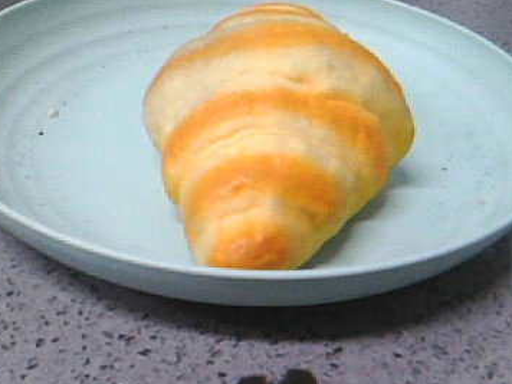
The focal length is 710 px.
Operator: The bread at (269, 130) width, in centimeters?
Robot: 7.5 centimeters
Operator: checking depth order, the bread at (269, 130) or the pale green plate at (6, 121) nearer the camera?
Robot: the bread
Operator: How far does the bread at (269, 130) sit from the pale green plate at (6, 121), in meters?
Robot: 0.103 meters
